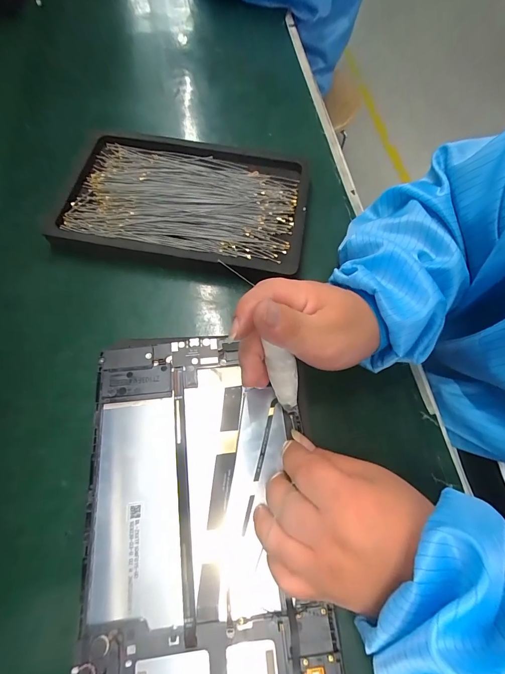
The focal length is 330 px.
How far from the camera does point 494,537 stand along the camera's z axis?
0.16m

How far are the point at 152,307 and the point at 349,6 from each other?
2.552ft

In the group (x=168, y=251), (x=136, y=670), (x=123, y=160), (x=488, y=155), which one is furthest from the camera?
(x=123, y=160)

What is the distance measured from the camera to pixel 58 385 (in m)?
0.27

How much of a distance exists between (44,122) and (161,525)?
0.94 meters

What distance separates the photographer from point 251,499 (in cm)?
22.0

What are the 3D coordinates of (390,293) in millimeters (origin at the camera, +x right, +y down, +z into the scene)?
(96, -30, 226)

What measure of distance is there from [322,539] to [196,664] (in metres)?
0.10

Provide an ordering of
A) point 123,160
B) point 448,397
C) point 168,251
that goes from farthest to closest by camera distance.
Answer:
point 123,160, point 168,251, point 448,397

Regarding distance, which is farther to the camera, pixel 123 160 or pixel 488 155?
pixel 123 160

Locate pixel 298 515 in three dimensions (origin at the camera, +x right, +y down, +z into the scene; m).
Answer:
(0.026, 0.100, 0.183)

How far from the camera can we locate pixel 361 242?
0.835 ft

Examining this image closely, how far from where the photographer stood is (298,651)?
188 millimetres

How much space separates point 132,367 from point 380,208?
255 millimetres

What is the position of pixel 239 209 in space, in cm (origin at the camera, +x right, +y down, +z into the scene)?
(-1.3, -12.8, 32.6)

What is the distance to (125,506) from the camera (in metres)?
0.22

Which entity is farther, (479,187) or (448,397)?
(448,397)

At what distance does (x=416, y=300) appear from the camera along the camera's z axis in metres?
0.21

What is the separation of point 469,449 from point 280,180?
0.31 m

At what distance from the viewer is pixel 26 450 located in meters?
0.25

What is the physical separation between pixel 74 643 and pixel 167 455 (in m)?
0.11

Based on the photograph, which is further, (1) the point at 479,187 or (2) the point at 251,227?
(2) the point at 251,227

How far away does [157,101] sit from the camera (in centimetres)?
43.3
